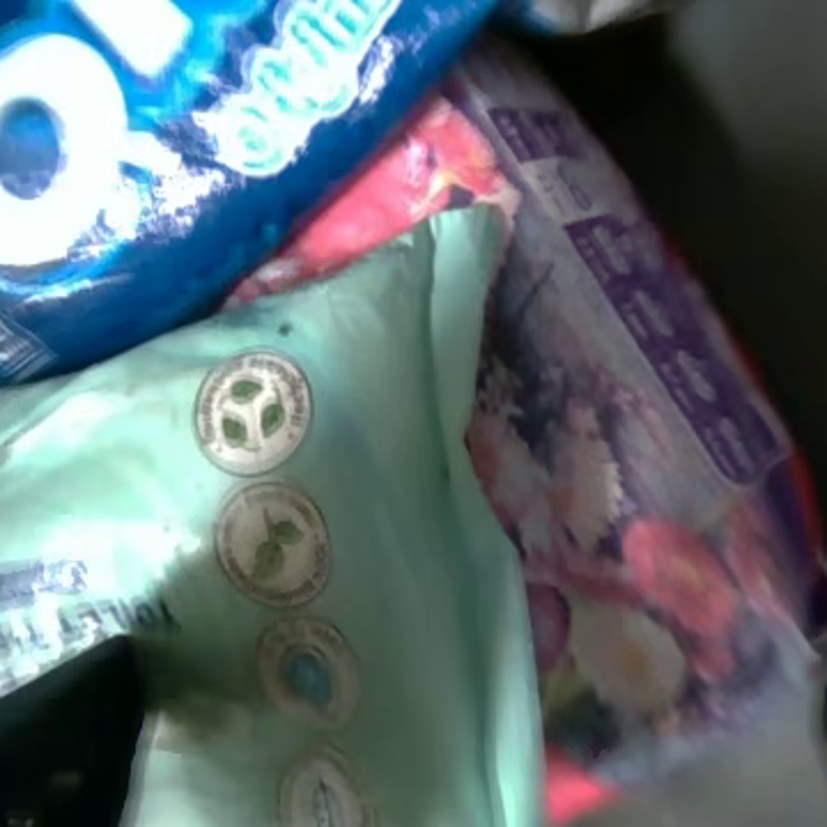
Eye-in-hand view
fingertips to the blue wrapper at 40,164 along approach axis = 2.4cm.
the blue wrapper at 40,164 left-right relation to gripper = Left.
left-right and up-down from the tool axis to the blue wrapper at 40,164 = Left 5.3cm / up 6.0cm.
